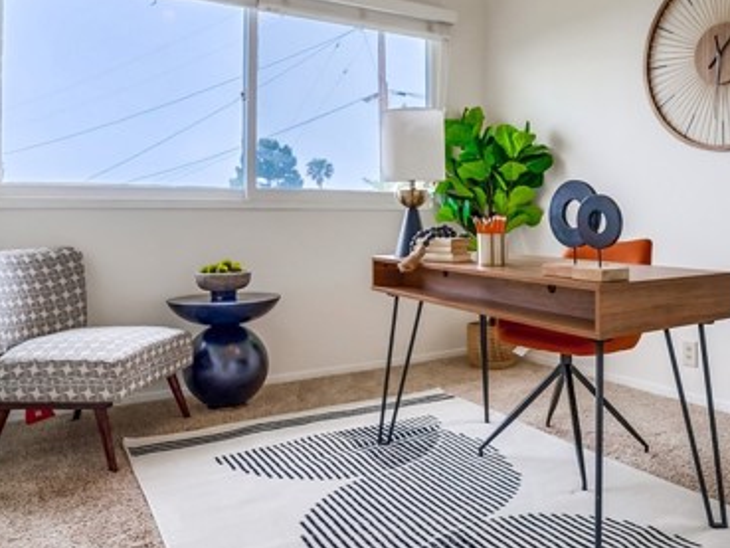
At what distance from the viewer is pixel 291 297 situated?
3.63 m

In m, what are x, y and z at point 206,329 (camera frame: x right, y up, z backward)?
(-0.74, -0.26, -3.21)

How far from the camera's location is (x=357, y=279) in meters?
3.79

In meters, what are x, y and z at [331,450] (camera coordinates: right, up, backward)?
(-0.11, -0.68, -2.55)

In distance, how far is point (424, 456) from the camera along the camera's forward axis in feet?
7.96

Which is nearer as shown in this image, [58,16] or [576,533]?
[576,533]

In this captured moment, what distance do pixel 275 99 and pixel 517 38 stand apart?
5.19 feet

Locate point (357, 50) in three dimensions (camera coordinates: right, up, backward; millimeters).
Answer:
(-36, 1361, -3759)

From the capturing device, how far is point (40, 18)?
10.1 ft

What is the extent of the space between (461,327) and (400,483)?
205 cm

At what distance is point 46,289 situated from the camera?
291 cm

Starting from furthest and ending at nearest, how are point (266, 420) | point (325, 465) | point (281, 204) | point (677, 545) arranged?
1. point (281, 204)
2. point (266, 420)
3. point (325, 465)
4. point (677, 545)

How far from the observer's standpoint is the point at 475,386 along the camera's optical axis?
3.36 meters

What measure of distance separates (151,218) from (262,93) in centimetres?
90

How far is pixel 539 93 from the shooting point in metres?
3.68

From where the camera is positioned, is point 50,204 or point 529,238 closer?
point 50,204

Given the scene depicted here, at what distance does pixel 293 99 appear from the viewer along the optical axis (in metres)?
3.62

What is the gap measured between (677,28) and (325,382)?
2603mm

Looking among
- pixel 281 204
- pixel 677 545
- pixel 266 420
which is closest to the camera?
pixel 677 545

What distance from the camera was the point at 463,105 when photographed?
4.07 m

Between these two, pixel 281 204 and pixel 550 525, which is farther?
pixel 281 204

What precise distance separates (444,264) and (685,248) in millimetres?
1491

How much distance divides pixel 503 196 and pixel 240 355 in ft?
5.62
